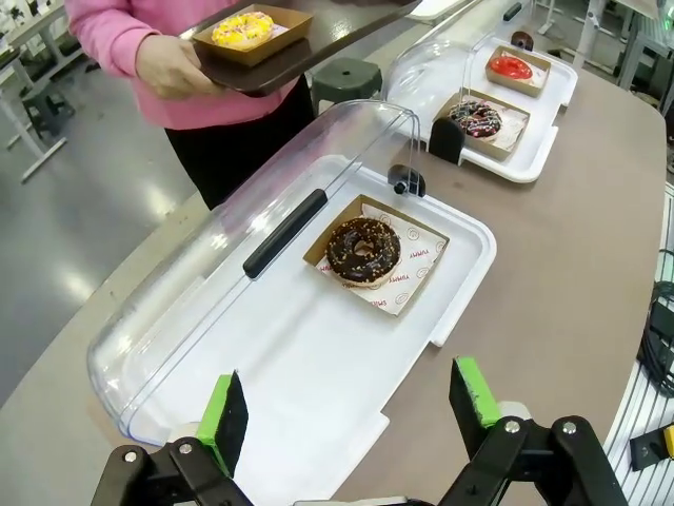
**Question:** Depth of pixel (589,174) from the viewer? A rough figure will do.
**Answer:** 22 inches

**Question:** Would you say pixel (67,312) or pixel (139,465) is farther from the camera?
**Answer:** pixel (67,312)

**Question:** Can you measure pixel (422,81) to pixel (139,465)? A rough figure will do.
**Answer:** 23 inches

**Question:** Of pixel (291,347) and pixel (549,101), which has the smaller depth?
**Answer:** pixel (291,347)

**Question:** What is the distance between the camera and pixel (422,81)? A rough figure will do.
**Answer:** 21 inches

**Question:** Give me the range from the camera to pixel (264,192). A rough figure will do.
**Answer:** 13 inches

**Question:** How far is pixel (549,101) to pixel (589,174)? A rough figure will do.
**Answer:** 8 inches

**Question:** Estimate how far pixel (264,192) lies from pixel (291,347) in the physical scene. A rough figure will do.
**Answer:** 8 inches

